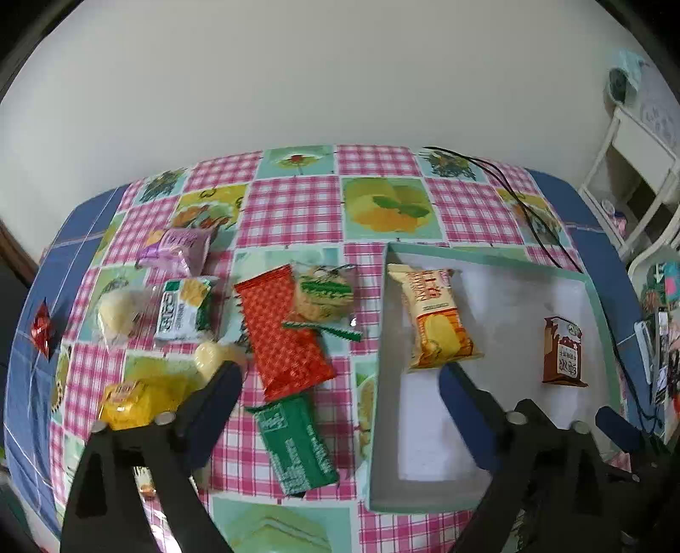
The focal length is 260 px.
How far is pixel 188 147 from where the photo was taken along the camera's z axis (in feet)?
1.186

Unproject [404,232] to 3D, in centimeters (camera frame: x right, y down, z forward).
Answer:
(7.5, -6.8, 28.5)

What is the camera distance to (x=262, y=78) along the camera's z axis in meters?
0.291

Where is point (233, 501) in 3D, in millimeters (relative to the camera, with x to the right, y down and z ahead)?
(-85, 170, 148)

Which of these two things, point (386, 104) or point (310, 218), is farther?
point (386, 104)

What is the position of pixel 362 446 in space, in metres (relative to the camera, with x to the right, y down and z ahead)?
(0.019, 0.120, 0.179)

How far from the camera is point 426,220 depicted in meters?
0.293

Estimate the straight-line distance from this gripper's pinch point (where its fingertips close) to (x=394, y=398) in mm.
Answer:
95

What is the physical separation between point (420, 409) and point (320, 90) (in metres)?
0.435

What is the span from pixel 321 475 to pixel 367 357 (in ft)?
0.345

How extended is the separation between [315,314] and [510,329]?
0.640 ft

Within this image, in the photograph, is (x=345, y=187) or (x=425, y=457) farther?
(x=345, y=187)

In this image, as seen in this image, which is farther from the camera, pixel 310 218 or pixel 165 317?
pixel 310 218

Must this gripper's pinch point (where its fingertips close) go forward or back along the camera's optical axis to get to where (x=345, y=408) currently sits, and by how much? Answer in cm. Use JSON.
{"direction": "forward", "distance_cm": 6.5}

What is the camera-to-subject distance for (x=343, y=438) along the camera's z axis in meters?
0.182

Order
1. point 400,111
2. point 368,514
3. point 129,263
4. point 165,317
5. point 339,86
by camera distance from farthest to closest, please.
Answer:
1. point 400,111
2. point 339,86
3. point 129,263
4. point 165,317
5. point 368,514

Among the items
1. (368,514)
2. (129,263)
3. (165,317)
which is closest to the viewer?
(368,514)

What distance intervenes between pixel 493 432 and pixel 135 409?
0.761 ft

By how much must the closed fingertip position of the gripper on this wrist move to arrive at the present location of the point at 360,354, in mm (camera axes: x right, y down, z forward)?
(19, 19, 88)

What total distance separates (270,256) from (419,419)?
0.216 meters

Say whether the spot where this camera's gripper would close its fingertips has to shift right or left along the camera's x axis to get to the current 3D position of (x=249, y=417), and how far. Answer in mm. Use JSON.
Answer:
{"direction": "left", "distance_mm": 73}

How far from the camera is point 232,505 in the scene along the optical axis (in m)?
0.146

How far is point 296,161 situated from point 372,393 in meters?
0.332

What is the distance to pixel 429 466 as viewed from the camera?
0.165 metres

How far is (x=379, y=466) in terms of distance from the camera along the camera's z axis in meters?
0.168

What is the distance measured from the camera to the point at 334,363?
0.214 metres

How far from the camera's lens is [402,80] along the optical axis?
0.299 meters
